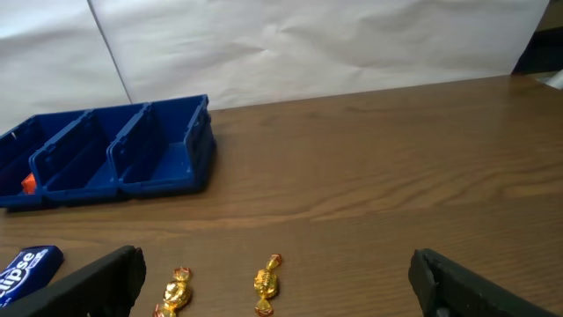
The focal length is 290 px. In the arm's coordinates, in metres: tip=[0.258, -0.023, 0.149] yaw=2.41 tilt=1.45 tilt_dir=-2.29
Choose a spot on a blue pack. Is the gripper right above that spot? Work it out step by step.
Blue pack: pixel (26, 276)
Where the gripper would land: below the image
Gap right in the image ~ -0.260 m
Gap up in the image ~ 0.092 m
Image right, in the arm's axes = (cos(yaw), sin(yaw)) = (cos(2.41), sin(2.41)) = (-0.744, 0.668)
Image up, in the arm's axes = (-sin(yaw), cos(yaw)) = (-0.668, -0.744)
Move = gap right * image right + gap up * image up = -0.260 * (-0.744, 0.668) + 0.092 * (-0.668, -0.744) = (0.132, -0.242) m
Target = tip + move = (0.258, -0.023) + (0.132, -0.242) = (0.390, -0.265) m
Length of the move = sqrt(0.132**2 + (-0.242)**2) = 0.276 m
Lined up (within 0.02 m)? 0.276 >= 0.02, so no
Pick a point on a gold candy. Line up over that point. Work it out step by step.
Gold candy: pixel (266, 287)
Where the gripper would land: below the image
Gap right in the image ~ -0.031 m
Gap up in the image ~ 0.081 m
Image right, in the arm's axes = (cos(yaw), sin(yaw)) = (cos(2.41), sin(2.41)) = (-0.744, 0.668)
Image up, in the arm's axes = (-sin(yaw), cos(yaw)) = (-0.668, -0.744)
Move = gap right * image right + gap up * image up = -0.031 * (-0.744, 0.668) + 0.081 * (-0.668, -0.744) = (-0.031, -0.081) m
Target = tip + move = (0.258, -0.023) + (-0.031, -0.081) = (0.227, -0.104) m
Length of the move = sqrt((-0.031)**2 + (-0.081)**2) = 0.087 m
Lined up to begin with (within 0.02 m)? 0.087 >= 0.02, so no
